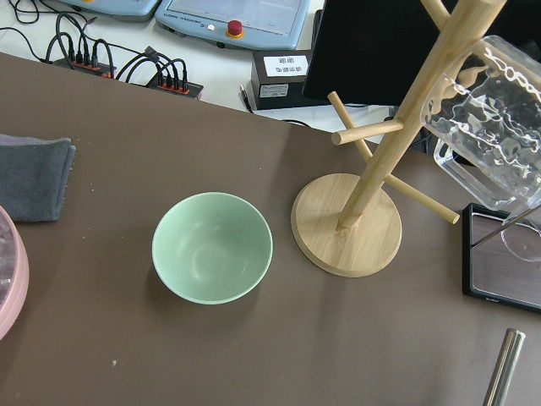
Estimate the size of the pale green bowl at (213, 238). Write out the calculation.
Real size ≈ 13.4 cm
Edges: (152, 248), (272, 248)
Size in the image = 272 - 152 = 120 px
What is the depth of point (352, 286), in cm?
49.4
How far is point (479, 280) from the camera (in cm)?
50.1
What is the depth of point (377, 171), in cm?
39.6
